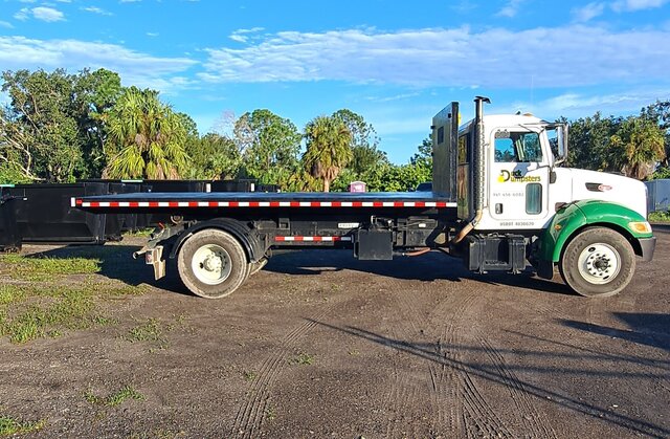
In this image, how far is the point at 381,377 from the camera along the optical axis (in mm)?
5199

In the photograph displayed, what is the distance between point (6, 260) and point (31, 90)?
105 feet

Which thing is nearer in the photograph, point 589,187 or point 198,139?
point 589,187

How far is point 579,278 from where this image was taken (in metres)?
8.48

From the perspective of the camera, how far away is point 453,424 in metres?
4.21

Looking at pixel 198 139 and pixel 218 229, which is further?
pixel 198 139

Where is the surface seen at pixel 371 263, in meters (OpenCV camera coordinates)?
(0.78, 0.95, 11.84)

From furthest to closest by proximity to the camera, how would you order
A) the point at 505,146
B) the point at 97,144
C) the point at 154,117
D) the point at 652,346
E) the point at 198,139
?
the point at 198,139 > the point at 97,144 > the point at 154,117 > the point at 505,146 > the point at 652,346

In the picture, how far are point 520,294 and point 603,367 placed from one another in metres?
3.30

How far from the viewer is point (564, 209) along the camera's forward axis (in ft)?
28.3

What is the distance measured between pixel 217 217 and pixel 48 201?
5.89m

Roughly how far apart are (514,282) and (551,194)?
1.83 m

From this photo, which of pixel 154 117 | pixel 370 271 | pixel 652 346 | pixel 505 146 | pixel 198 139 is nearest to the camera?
pixel 652 346

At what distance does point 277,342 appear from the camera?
20.7 ft

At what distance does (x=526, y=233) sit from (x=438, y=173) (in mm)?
1986

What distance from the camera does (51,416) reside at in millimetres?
4344

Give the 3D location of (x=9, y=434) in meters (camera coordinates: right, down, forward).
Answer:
(-2.41, 1.59, 4.05)

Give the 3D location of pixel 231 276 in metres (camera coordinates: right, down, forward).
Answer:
(-1.64, 0.90, 8.67)

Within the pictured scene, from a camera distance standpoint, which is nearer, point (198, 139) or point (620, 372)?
point (620, 372)

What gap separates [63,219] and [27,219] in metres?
0.89

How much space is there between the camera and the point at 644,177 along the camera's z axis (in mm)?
33469

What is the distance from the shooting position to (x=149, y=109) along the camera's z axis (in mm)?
24812

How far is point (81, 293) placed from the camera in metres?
8.72
